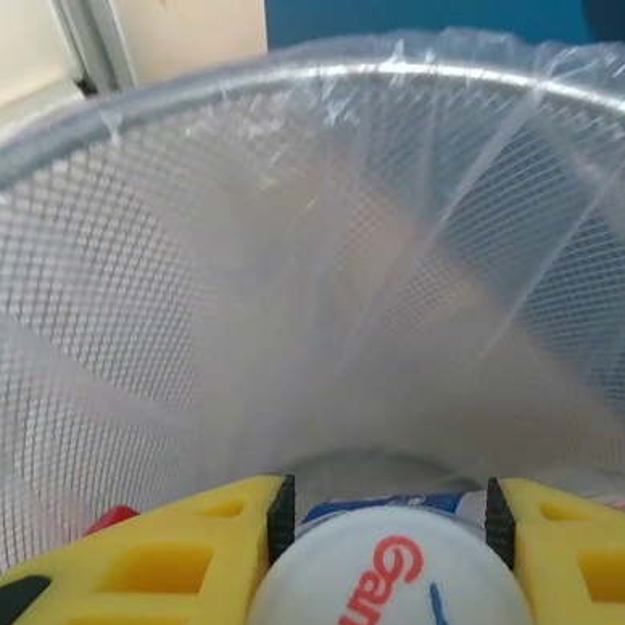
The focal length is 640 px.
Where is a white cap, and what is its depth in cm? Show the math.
Position in the image: (387, 588)
Edges: (260, 587), (517, 587)
Apparent span = 517 - 260 = 257 px
Physical span ≈ 2.7 cm
Distance = focal length × physical span / apparent span = 640 × 2.7 / 257 = 6.7 cm
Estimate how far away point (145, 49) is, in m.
0.481
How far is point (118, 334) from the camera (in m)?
0.175
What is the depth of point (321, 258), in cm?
21.0
